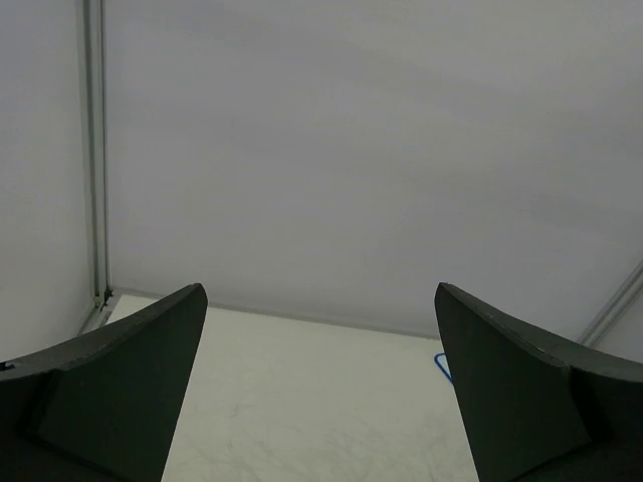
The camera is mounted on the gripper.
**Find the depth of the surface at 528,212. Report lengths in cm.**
About 79 cm

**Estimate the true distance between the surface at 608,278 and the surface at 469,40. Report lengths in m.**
About 0.66 m

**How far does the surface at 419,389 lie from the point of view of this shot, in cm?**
About 81 cm

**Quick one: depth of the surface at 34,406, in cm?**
About 6 cm

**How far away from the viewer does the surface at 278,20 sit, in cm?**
About 59 cm

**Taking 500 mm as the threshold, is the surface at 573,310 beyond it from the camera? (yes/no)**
Yes

